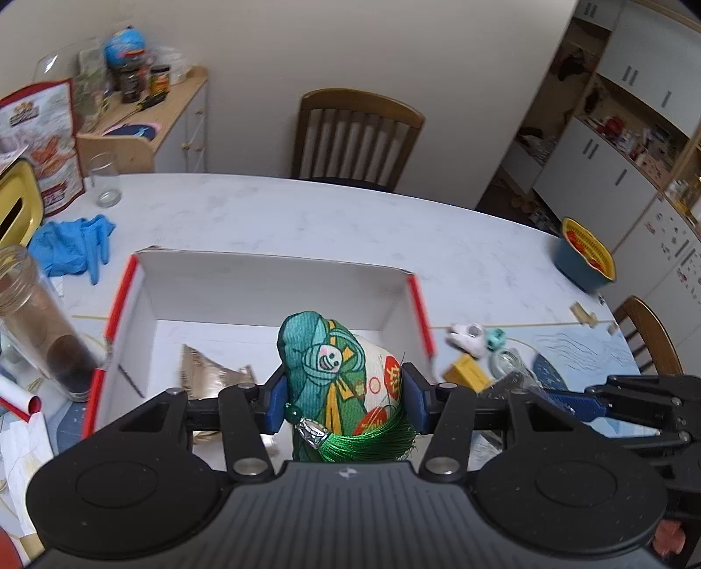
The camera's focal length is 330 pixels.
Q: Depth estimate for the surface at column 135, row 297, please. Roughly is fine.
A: The distance between the lens and the surface at column 135, row 297 is 26 cm.
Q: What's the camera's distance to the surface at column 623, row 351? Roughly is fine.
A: The surface at column 623, row 351 is at a depth of 52 cm.
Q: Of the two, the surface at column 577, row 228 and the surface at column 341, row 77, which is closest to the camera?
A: Between the surface at column 577, row 228 and the surface at column 341, row 77, the one that comes first in depth is the surface at column 577, row 228.
